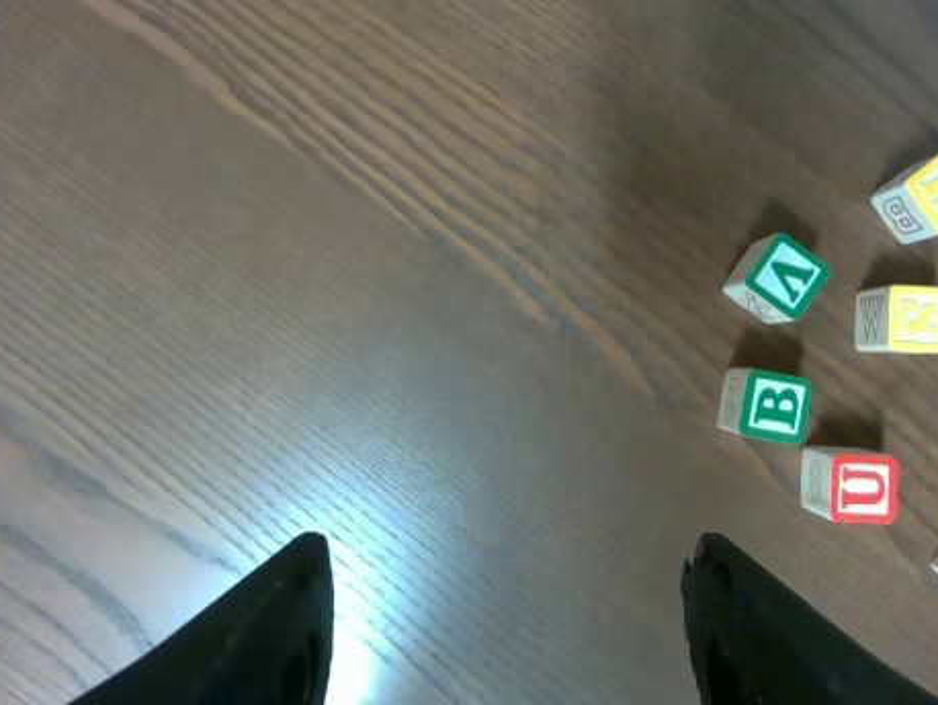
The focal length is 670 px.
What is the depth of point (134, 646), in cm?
32.3
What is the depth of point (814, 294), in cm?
30.0
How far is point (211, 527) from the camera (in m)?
0.325
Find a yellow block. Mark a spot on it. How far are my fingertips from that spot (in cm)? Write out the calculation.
Where the fingertips would meet: pixel (497, 573), depth ~ 9.5 cm
Yellow block: pixel (920, 335), depth ~ 30.1 cm
Forward = object depth - fingertip depth = 30.1 - 9.5 = 20.6 cm
Right of the fingertips ~ 19.1 cm
Down from the fingertips ~ -3.5 cm
Straight-line distance = sqrt(forward**2 + right**2 + down**2) = sqrt(20.6**2 + 19.1**2 + (-3.5)**2) = 28.3 cm
